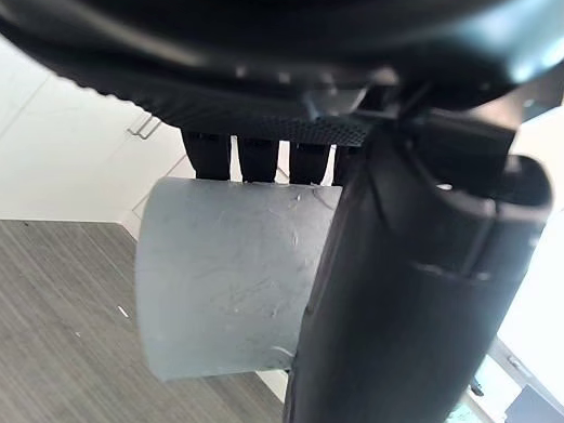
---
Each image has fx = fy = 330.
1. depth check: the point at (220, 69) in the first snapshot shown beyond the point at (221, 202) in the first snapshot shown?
no
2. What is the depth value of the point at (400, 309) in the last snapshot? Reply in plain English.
The depth is 2.2 inches.
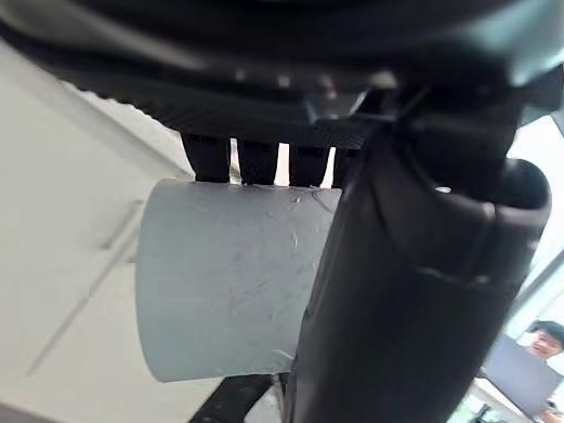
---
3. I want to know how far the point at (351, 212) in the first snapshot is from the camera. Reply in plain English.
Approximately 2.4 inches.
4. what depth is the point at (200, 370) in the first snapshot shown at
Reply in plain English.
The depth is 3.9 inches.
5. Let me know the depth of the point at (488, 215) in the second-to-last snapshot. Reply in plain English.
Maybe 1.9 inches.
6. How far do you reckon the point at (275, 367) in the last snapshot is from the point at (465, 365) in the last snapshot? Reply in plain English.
roughly 2.2 inches
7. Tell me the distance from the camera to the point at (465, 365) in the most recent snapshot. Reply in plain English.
Its depth is about 2.4 inches.
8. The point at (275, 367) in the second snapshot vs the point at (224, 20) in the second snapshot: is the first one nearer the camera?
no
